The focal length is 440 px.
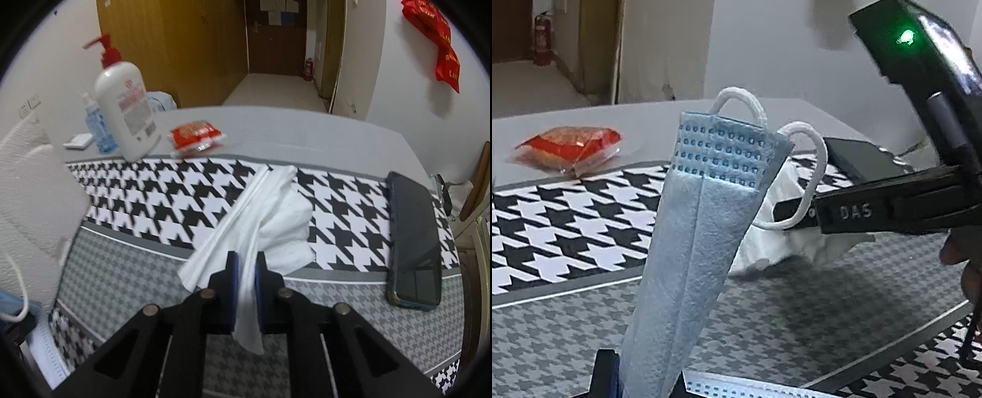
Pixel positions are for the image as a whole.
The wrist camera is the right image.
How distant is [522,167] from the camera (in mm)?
336

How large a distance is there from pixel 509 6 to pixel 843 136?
3.522m

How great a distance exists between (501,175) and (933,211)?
0.315 m

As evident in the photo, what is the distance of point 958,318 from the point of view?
11.02 inches

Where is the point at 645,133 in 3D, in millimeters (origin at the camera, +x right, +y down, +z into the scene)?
(-91, -66, 431)

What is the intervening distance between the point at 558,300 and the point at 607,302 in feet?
0.089

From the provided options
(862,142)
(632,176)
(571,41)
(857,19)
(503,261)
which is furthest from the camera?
(571,41)

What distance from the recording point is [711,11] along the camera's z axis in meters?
1.284

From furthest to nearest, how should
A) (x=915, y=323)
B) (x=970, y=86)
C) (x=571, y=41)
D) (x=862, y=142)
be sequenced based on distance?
(x=571, y=41)
(x=862, y=142)
(x=915, y=323)
(x=970, y=86)

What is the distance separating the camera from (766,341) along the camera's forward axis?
229 millimetres

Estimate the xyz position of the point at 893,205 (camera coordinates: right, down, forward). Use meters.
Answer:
(0.065, 0.002, 0.174)

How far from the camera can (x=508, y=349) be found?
18.4cm

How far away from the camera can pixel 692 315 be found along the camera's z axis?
0.085 metres

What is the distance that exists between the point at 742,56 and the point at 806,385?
132.7 centimetres

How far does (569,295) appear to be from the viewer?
0.742 feet

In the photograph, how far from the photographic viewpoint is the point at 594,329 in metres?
0.210

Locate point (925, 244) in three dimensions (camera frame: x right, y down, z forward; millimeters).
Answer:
(166, 35, 357)

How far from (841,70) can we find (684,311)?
5.665 feet

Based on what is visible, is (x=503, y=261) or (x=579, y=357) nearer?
(x=579, y=357)

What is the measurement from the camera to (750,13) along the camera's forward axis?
52.64 inches

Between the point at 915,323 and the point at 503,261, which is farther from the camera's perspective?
the point at 915,323

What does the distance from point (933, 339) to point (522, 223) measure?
0.945 ft

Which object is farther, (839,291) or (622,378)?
(839,291)
